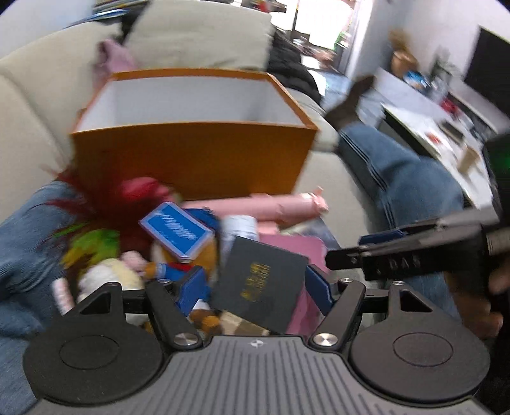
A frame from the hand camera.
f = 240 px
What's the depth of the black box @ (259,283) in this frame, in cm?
20.0
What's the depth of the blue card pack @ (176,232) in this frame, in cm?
20.3
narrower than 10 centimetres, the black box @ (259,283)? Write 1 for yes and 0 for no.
1
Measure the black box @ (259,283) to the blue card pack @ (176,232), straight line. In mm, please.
87
